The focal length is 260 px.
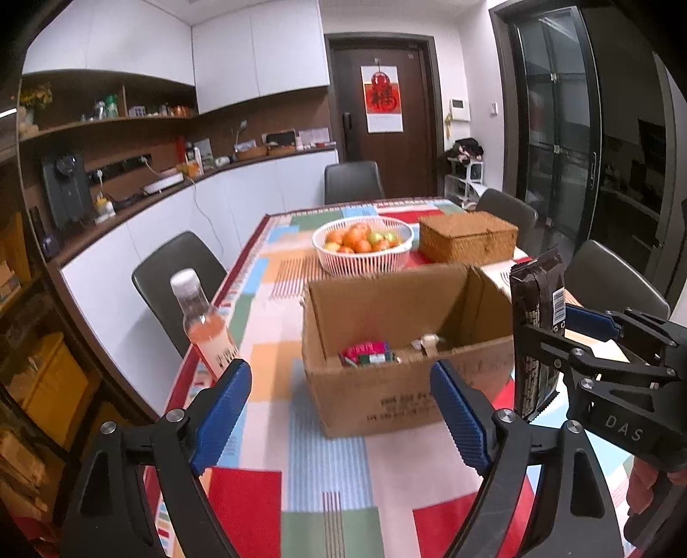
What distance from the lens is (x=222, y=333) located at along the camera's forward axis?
352 mm

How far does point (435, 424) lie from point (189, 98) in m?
2.560

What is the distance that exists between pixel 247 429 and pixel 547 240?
2.001 meters

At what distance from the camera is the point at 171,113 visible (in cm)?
138.0

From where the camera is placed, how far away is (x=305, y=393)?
37.1 centimetres

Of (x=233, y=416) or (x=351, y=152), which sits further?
(x=351, y=152)

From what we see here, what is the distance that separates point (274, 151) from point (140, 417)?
1960 mm

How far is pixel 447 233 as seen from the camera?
569 mm

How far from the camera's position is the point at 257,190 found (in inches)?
73.33

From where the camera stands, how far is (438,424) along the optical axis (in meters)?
0.300

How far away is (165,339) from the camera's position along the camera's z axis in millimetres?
983

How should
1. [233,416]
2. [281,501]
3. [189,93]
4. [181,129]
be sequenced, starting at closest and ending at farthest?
[233,416] < [281,501] < [189,93] < [181,129]

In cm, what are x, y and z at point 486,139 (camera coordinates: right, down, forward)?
(121.9, -127.5, 169.0)

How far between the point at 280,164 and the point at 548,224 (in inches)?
78.12

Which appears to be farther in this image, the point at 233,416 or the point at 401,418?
the point at 401,418

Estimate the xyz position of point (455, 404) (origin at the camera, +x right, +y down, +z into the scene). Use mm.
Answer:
(44, 43, 88)

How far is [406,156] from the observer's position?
2.231 metres
